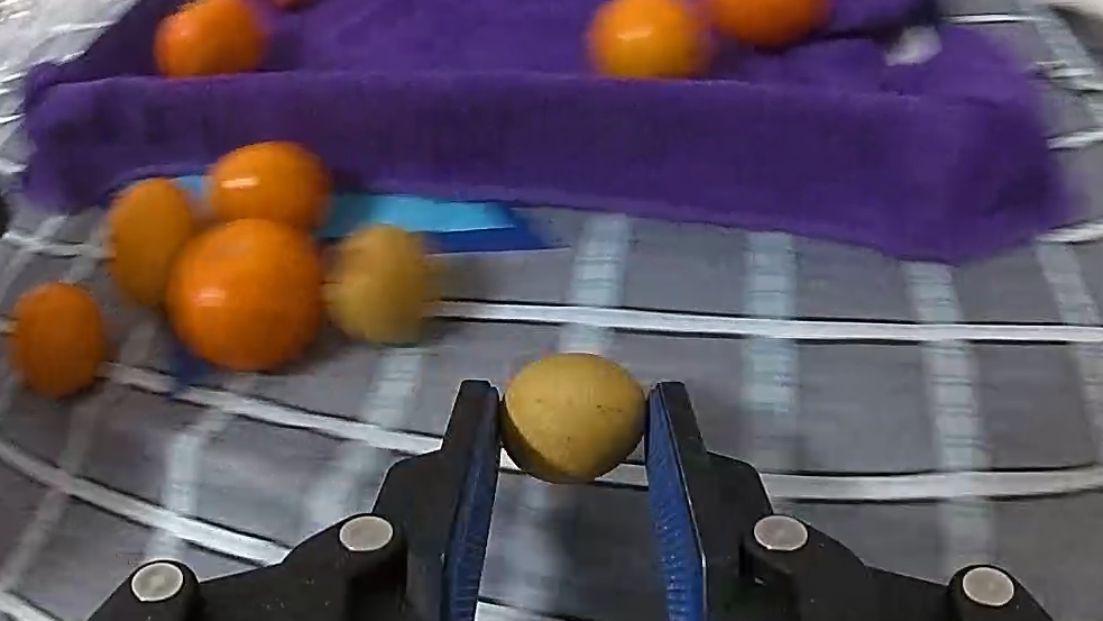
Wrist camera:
**Determine the physical width of the small yellow fruit.**
Probably around 2.3cm.

**I'd like the distance from the camera to the small yellow fruit.**
About 10.5cm.

**I'd like the distance from the camera to the purple towel-covered tray.**
Somewhere near 17.7cm.

